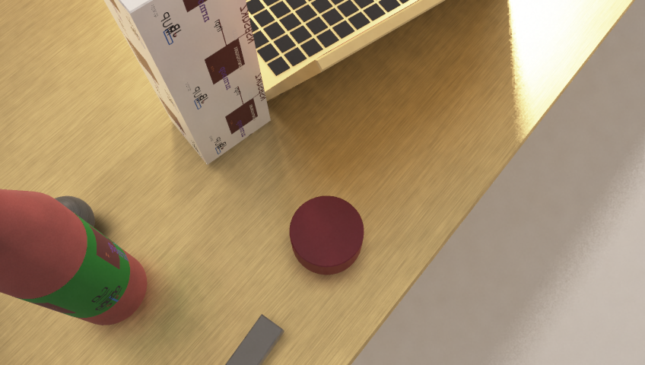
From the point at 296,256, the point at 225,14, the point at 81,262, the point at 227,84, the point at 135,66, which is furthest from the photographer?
the point at 135,66

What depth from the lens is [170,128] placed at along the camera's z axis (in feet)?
1.589

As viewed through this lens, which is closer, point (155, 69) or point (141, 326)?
point (155, 69)

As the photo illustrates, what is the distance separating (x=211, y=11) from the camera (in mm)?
328

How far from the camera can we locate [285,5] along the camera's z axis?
524 mm

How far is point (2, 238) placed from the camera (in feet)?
0.863

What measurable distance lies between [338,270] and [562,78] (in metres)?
0.290

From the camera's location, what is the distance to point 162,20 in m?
0.305

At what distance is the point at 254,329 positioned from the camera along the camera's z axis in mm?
397

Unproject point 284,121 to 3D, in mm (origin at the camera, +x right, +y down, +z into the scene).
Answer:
(-35, -57, 486)

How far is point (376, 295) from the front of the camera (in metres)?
0.422

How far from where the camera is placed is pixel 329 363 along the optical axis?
1.317ft

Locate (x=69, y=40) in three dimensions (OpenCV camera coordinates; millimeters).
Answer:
(-257, -144, 526)

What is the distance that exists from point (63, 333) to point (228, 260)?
0.461 feet

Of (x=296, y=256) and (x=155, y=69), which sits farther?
(x=296, y=256)

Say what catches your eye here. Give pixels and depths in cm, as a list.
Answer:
- cylinder (326, 235): 41.3 cm

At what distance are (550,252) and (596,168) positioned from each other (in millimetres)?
236

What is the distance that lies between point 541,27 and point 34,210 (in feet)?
1.580
